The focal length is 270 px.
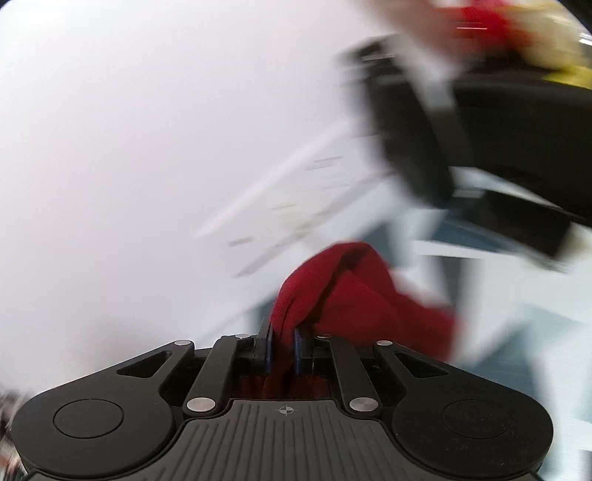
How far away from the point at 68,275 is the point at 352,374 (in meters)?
0.47

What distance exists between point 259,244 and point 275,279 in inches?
2.46

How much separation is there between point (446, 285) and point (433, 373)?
0.679ft

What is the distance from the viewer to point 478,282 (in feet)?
0.70

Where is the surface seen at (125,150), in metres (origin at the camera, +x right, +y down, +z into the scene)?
(-0.200, -0.137, 0.295)

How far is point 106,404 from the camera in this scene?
0.05 m

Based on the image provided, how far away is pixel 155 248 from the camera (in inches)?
14.13

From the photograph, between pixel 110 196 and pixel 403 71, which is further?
pixel 110 196

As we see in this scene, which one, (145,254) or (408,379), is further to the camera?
(145,254)

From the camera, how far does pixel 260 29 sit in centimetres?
25.3

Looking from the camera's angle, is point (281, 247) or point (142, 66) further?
point (281, 247)

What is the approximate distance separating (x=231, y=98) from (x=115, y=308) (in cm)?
36.1

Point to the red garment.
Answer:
(354, 292)

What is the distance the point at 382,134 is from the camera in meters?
0.32

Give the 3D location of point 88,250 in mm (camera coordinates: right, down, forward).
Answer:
(-289, -12, 343)

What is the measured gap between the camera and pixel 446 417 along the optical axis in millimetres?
46

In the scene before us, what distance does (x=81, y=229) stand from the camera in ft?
1.07

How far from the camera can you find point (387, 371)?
70 millimetres
